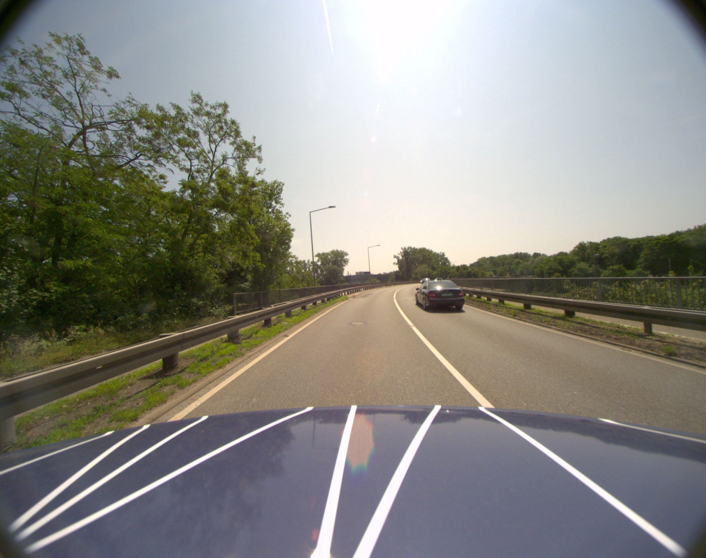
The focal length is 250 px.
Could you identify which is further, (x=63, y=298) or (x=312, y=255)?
(x=312, y=255)

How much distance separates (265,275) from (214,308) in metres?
3.56

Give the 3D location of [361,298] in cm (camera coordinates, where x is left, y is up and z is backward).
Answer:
(-66, -148, -2250)

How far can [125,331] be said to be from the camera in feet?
22.6

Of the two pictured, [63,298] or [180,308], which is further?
[180,308]

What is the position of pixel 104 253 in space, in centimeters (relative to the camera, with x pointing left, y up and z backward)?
(733, 83, -728)

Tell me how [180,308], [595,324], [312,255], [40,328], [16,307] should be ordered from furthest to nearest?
[312,255] → [180,308] → [595,324] → [40,328] → [16,307]

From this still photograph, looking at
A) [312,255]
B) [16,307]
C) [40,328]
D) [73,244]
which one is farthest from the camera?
[312,255]

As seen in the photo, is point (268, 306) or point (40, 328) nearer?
point (40, 328)

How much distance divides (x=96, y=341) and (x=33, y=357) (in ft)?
4.10

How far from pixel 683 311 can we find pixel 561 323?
384cm

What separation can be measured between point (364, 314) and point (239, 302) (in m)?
5.91

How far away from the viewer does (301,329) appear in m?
8.51

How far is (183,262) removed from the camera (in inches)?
390

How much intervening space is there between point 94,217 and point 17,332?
316cm

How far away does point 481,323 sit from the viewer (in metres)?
8.97

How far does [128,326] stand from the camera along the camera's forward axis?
702 cm

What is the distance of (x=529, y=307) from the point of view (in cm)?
864

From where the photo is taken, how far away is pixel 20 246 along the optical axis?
5338 millimetres

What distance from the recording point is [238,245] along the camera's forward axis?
33.6 feet

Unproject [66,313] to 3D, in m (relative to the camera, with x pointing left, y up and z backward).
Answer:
(7.18, -0.80, -6.18)

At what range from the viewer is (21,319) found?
5.14 meters

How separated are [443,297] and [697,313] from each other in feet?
21.4
